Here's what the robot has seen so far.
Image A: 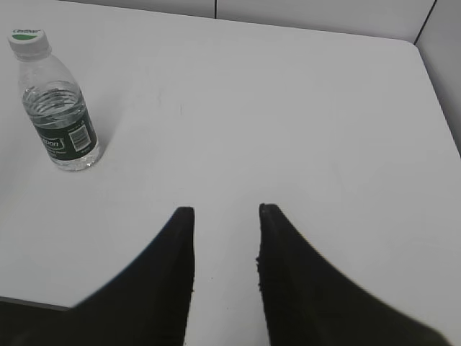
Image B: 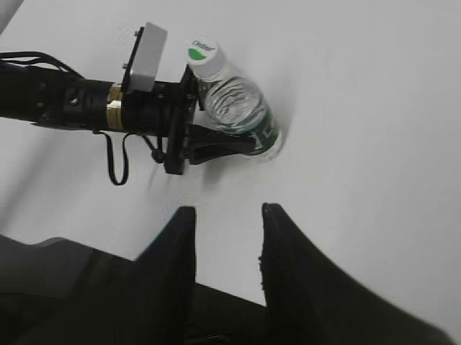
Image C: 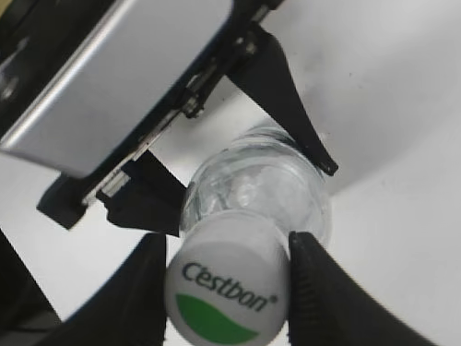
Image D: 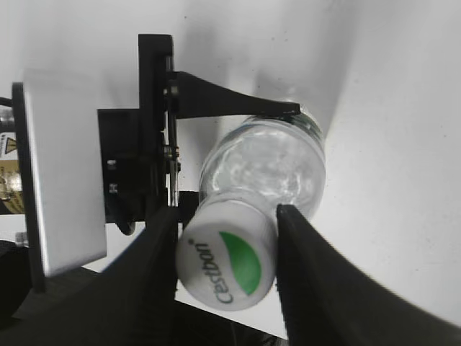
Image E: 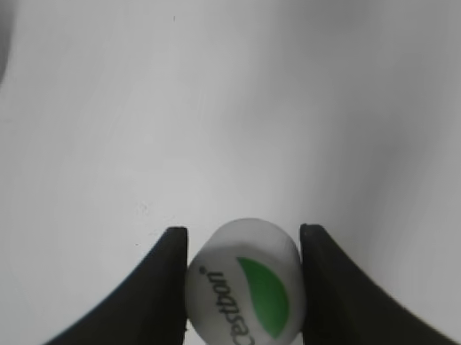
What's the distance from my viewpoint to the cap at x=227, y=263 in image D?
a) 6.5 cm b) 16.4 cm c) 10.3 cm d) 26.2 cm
c) 10.3 cm
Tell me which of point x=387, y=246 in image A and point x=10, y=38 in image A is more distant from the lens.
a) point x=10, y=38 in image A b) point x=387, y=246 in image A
b) point x=387, y=246 in image A
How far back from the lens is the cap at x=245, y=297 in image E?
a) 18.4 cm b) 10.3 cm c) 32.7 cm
b) 10.3 cm
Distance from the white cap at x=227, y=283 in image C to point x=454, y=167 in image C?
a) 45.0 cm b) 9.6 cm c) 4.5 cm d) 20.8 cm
d) 20.8 cm
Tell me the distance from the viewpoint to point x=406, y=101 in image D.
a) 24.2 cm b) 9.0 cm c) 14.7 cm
a) 24.2 cm
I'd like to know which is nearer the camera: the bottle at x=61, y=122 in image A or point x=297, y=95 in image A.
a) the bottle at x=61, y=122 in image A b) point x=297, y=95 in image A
a) the bottle at x=61, y=122 in image A
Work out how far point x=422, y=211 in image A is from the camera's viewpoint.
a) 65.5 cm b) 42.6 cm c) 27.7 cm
b) 42.6 cm
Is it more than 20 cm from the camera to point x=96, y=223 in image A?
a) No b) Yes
b) Yes
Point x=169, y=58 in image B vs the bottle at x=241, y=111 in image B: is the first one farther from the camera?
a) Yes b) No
a) Yes
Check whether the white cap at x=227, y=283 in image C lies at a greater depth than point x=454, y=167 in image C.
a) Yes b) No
b) No
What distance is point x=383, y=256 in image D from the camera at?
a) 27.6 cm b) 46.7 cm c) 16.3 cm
a) 27.6 cm
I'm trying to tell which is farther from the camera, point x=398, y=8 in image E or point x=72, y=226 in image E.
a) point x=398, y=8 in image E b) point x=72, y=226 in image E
b) point x=72, y=226 in image E
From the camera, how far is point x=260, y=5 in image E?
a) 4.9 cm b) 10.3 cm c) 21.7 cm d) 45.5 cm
c) 21.7 cm
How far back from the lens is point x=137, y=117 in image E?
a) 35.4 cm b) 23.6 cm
b) 23.6 cm
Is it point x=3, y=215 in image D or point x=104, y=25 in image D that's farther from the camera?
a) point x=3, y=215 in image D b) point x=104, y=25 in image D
a) point x=3, y=215 in image D
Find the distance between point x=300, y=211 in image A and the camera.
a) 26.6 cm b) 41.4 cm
b) 41.4 cm
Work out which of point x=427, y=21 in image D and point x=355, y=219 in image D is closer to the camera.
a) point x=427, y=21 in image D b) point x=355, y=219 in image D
a) point x=427, y=21 in image D
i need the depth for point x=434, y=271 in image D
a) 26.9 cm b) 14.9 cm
a) 26.9 cm
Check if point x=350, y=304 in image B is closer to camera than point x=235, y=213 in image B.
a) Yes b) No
a) Yes
